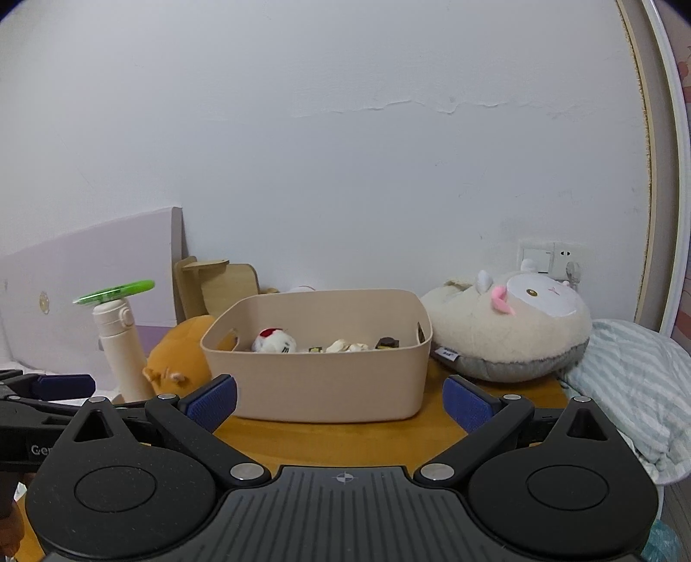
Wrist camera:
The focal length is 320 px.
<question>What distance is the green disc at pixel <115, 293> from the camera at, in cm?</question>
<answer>37.4 cm.</answer>
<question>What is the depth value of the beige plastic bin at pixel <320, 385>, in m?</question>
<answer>0.360 m.</answer>
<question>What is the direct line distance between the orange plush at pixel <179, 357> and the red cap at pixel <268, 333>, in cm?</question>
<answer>13.5 cm.</answer>
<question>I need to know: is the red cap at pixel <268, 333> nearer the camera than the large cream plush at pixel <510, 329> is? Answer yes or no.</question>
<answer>No.</answer>
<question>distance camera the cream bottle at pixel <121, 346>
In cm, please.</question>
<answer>38.4 cm.</answer>
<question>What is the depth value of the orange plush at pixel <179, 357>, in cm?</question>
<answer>40.8 cm.</answer>
